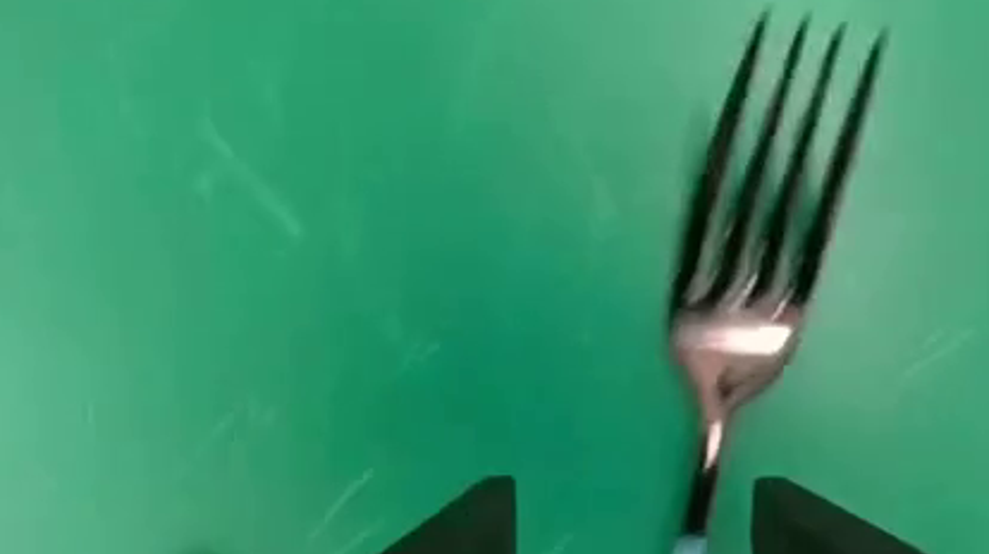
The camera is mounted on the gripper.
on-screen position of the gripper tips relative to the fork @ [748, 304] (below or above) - below
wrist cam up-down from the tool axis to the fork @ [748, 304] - 2 cm up
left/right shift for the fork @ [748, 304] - 2 cm to the right
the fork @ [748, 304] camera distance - 13 cm
